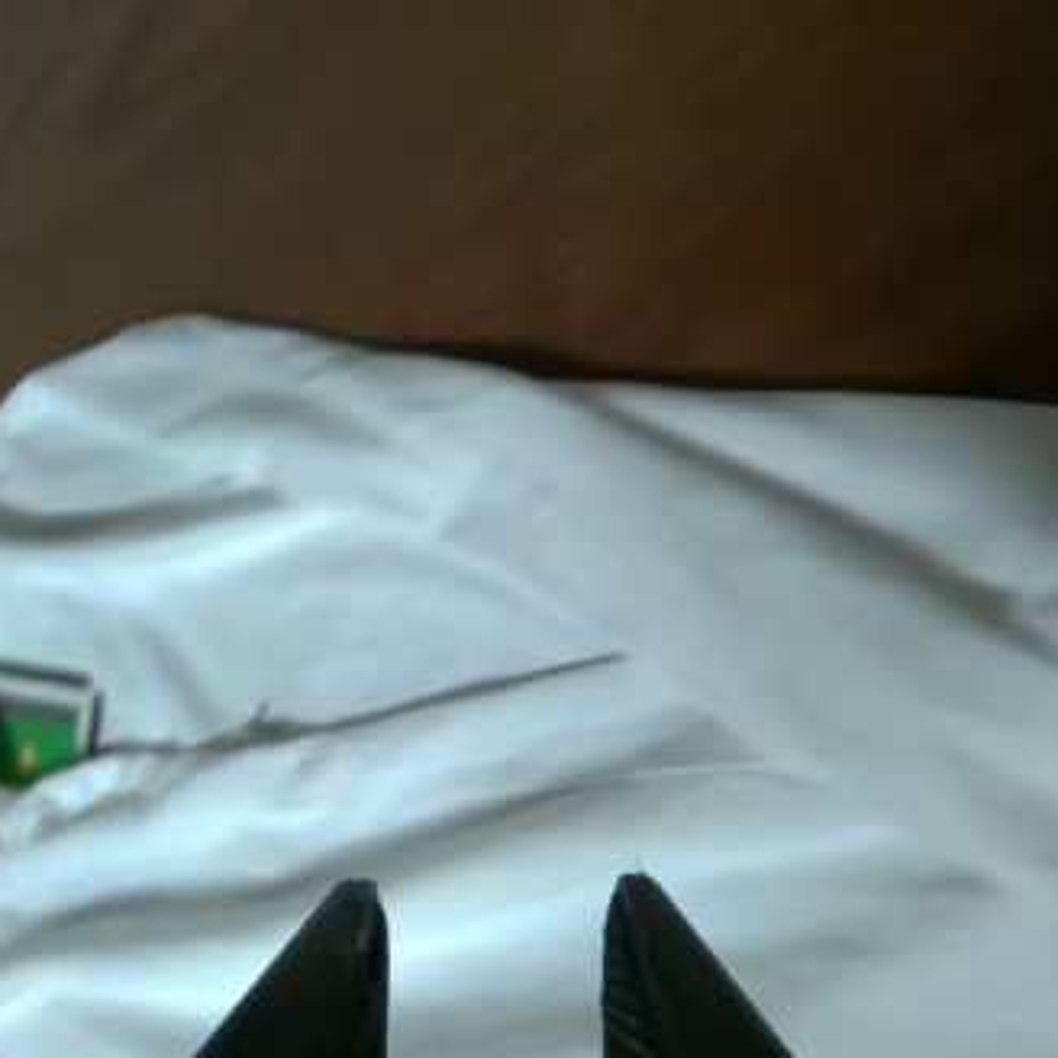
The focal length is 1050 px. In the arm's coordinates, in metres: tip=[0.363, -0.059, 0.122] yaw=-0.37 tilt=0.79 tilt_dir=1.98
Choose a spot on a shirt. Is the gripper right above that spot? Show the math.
Shirt: pixel (830, 743)
Going straight down, the gripper lands at: (885, 821)
Error right in the picture ~ -0.009 m
Error up in the picture ~ 0.015 m
Picture right, in the arm's axes = (cos(yaw), sin(yaw)) = (cos(-0.37), sin(-0.37)) = (0.932, -0.362)
Picture up, in the arm's axes = (-sin(yaw), cos(yaw)) = (0.362, 0.932)
Move = error right * picture right + error up * picture up = -0.009 * (0.932, -0.362) + 0.015 * (0.362, 0.932) = (-0.003, 0.017) m
New position = tip + move = (0.363, -0.059) + (-0.003, 0.017) = (0.360, -0.042) m
Distance to move = sqrt((-0.003)**2 + 0.017**2) = 0.017 m
Lined up (within 0.02 m)? 0.017 < 0.02, so yes
